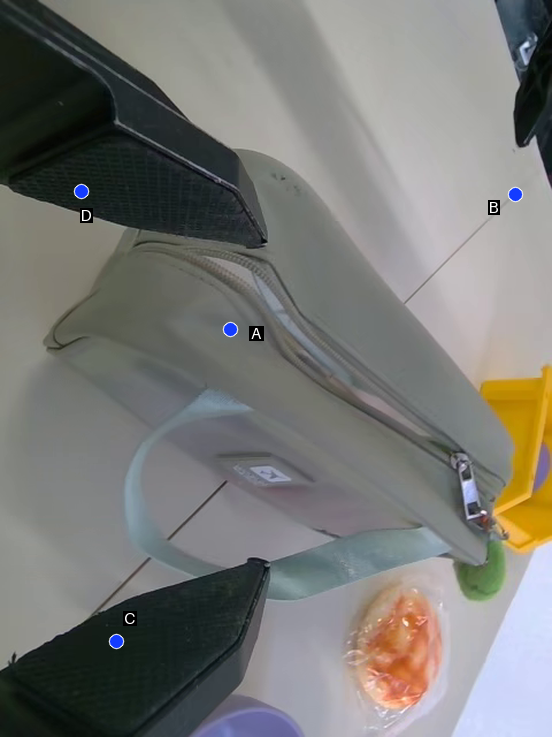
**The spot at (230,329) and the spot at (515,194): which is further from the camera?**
The spot at (515,194)

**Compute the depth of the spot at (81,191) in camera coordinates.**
2.7 inches

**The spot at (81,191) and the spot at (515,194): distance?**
26.7 inches

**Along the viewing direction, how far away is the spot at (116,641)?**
2.9 inches

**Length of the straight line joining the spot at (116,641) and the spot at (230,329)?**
4.3 inches

